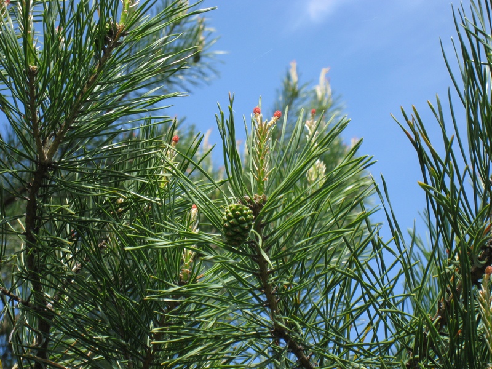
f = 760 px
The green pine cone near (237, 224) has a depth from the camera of 59.3 cm.
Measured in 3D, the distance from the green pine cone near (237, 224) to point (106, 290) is 18.0 cm.
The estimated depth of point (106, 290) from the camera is 70.7 cm.
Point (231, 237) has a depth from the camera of 60.0 cm.
